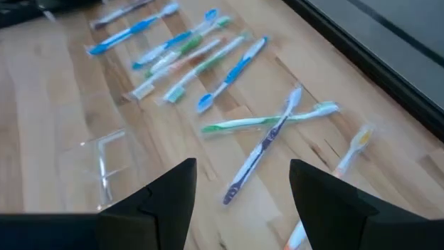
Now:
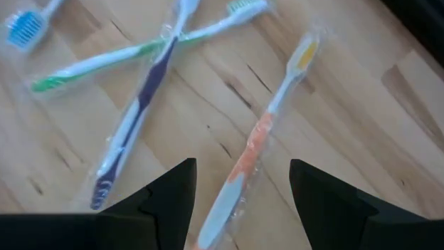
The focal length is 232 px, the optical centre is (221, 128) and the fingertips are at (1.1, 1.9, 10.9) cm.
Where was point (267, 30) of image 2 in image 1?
[337, 121]
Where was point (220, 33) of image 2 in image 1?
[308, 119]
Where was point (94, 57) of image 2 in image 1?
[234, 120]
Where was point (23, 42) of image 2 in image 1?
[201, 108]
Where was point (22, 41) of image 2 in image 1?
[201, 107]
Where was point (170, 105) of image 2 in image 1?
[276, 154]
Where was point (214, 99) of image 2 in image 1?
[303, 155]
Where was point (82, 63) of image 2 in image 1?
[228, 122]
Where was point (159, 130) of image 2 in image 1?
[268, 168]
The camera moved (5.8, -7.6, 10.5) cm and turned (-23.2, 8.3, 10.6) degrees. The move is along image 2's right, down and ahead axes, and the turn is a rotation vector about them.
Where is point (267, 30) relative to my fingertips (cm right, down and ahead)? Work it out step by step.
Match in image 1: (337, 121)
Lens distortion: small
With the camera's turn undone = (337, 121) rotated by (23.2, -8.3, -10.6) degrees = (296, 4)
Disparity in x = 296 − 267 = 29 px
Pixels from centre = 296 − 221 = 75 px
Depth = (focal length × move right − pixels from centre × move ahead) ÷ disparity = (232 × 5.8 − 75 × 10.5) ÷ 29 = (1345.6 − 787.5) ÷ 29 = 558.1 ÷ 29 = 19.2 cm
Right of the camera = (x − centre x) × depth ÷ focal length = (267 − 221) × 19.2 ÷ 232 = 3.8 cm
Down from the camera = (y − centre y) × depth ÷ focal length = (30 − 128) × 19.2 ÷ 232 = -8.1 cm
Offset = (right, down, depth) − fingertips = (3.8, -8.1, 19.2) − (1.1, 1.9, 10.9) = (2.7, -10.0, 8.3) cm
Between the fingers? no
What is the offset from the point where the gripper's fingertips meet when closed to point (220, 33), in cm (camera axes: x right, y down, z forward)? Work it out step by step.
Match in image 1: (308, 119)
Lens distortion: small
With the camera's turn undone = (308, 119) rotated by (23.2, -8.3, -10.6) degrees = (266, 6)
Disparity in x = 266 − 220 = 46 px
Pixels from centre = 266 − 221 = 45 px
Depth = (focal length × move right − pixels from centre × move ahead) ÷ disparity = (232 × 5.8 − 45 × 10.5) ÷ 46 = (1345.6 − 472.5) ÷ 46 = 873.1 ÷ 46 = 19.0 cm
Right of the camera = (x − centre x) × depth ÷ focal length = (220 − 221) × 19.0 ÷ 232 = -0.1 cm
Down from the camera = (y − centre y) × depth ÷ focal length = (33 − 128) × 19.0 ÷ 232 = -7.8 cm
Offset = (right, down, depth) − fingertips = (-0.1, -7.8, 19.0) − (1.1, 1.9, 10.9) = (-1.2, -9.7, 8.1) cm
Between the fingers? no
